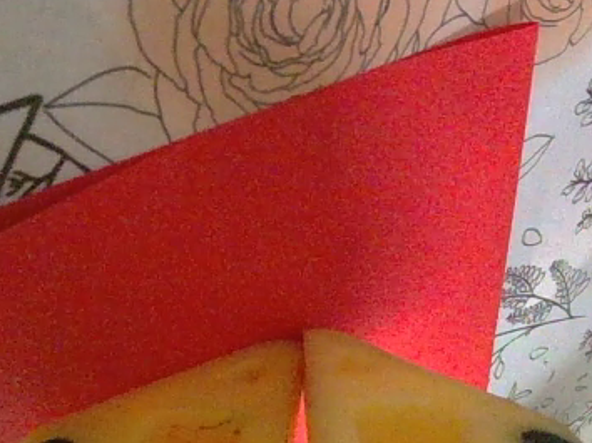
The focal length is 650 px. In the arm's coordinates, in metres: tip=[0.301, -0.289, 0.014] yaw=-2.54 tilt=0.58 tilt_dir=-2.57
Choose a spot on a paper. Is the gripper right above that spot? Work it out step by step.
Paper: pixel (159, 258)
Going straight down, the gripper lands at: (295, 364)
Gap right in the picture ≈ -0.018 m
Gap up in the picture ≈ 0.028 m
Picture right, in the arm's axes = (cos(yaw), sin(yaw)) = (cos(-2.54), sin(-2.54)) = (-0.824, -0.566)
Picture up, in the arm's axes = (-sin(yaw), cos(yaw)) = (0.566, -0.824)
Move = gap right × picture right + gap up × picture up = -0.018 × (-0.824, -0.566) + 0.028 × (0.566, -0.824) = (0.031, -0.013) m
New position = tip + move = (0.301, -0.289) + (0.031, -0.013) = (0.332, -0.302) m
Length of the move = √(0.031² + (-0.013)²) = 0.034 m
Lined up (within 0.02 m)? 0.034 ≥ 0.02, so no
